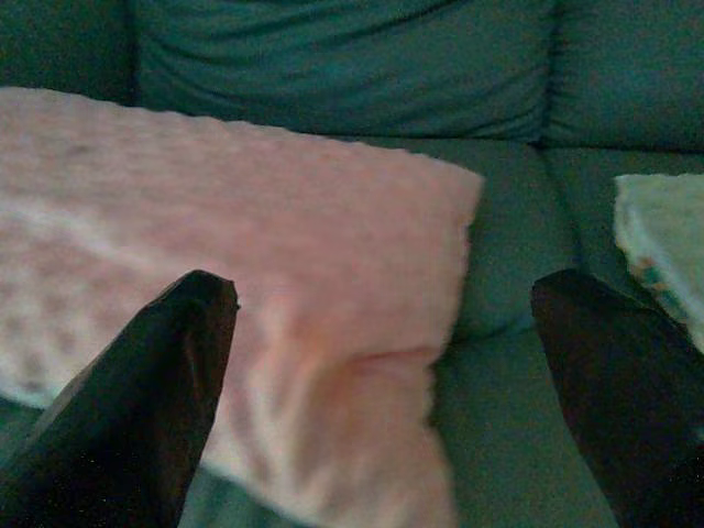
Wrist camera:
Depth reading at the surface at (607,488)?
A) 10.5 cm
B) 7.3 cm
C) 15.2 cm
B)
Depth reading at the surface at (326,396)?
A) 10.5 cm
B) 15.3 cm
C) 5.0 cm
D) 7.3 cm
B)
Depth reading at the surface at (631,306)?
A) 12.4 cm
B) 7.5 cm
B)
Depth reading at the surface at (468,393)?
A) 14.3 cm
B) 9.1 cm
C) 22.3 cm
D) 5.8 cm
C)
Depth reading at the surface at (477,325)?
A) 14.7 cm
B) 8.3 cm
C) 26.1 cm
C)
